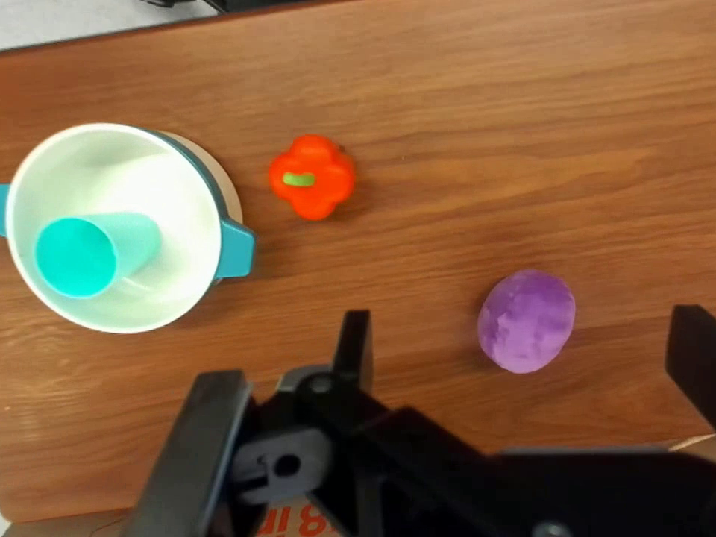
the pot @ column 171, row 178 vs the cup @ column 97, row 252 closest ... cup
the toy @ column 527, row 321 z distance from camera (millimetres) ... 349
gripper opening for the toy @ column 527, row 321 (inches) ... 2.3
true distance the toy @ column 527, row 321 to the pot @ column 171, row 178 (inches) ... 10.0
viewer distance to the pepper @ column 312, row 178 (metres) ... 0.315
